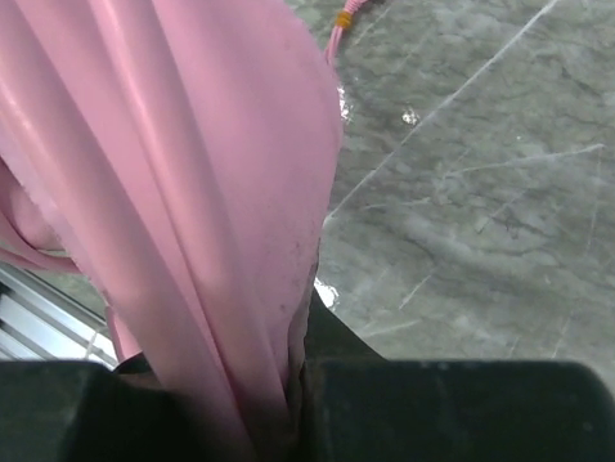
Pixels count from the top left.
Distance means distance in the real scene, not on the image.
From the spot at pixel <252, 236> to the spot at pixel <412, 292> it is 28 cm.
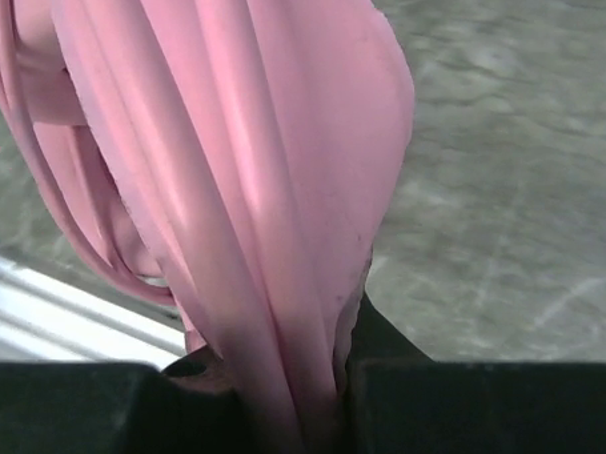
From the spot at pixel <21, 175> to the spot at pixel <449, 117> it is 27 cm.
